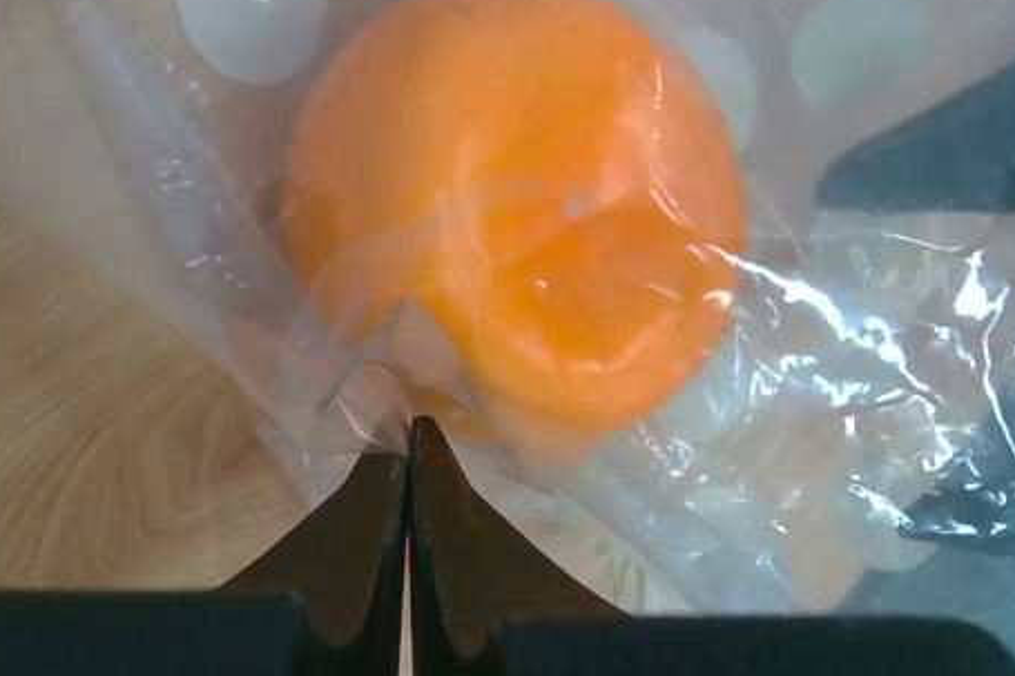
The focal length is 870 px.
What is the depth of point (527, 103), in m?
0.14
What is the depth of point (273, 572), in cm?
8.4
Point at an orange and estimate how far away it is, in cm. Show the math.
Pixel: (511, 166)
Endpoints: (309, 100), (734, 280)
Apparent size = √((734 − 309)² + (280 − 100)²) = 462 px
Actual size ≈ 7.9 cm
Depth = focal length × actual size / apparent size = 870 × 7.9 / 462 = 14.9 cm
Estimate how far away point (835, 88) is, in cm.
21.6
